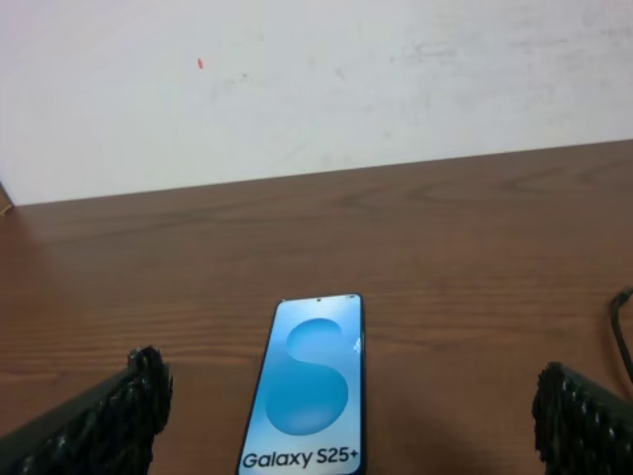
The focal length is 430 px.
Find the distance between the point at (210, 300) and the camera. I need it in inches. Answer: 16.0 in
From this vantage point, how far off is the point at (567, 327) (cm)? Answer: 30.0 cm
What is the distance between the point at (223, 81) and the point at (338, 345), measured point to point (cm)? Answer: 40.3 cm
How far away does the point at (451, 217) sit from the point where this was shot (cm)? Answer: 45.9 cm
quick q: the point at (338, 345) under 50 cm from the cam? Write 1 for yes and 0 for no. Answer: 1
